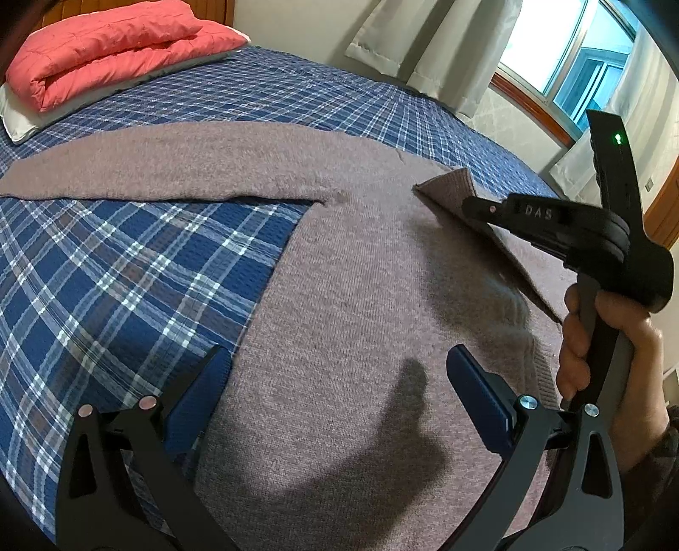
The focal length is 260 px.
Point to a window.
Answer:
(585, 71)

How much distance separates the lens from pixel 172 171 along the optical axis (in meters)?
0.163

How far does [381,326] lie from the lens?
138 millimetres

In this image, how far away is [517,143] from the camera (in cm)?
98.8

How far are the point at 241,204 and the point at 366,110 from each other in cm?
40.5

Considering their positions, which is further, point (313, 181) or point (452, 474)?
point (313, 181)

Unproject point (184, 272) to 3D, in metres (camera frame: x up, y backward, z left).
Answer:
(0.001, -0.123, 0.084)

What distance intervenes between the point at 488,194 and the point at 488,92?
38.76 inches

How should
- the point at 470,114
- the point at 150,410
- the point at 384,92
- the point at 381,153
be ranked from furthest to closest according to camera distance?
the point at 470,114 > the point at 384,92 > the point at 381,153 > the point at 150,410

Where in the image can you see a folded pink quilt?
[110, 38]

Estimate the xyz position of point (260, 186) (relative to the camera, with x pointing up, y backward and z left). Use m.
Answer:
(0.063, -0.177, 0.058)

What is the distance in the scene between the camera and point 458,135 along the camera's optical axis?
0.643m

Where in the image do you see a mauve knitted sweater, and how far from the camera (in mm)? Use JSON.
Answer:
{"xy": [348, 296], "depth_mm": 143}

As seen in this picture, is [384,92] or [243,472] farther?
[384,92]

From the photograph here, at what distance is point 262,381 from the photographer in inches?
3.99

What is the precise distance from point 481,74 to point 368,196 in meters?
1.025

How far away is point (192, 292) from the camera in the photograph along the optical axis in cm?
11.8

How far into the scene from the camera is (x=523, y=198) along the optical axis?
13.2 centimetres

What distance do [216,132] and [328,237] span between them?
17.5 cm

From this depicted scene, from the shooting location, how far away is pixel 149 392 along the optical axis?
8.2 centimetres
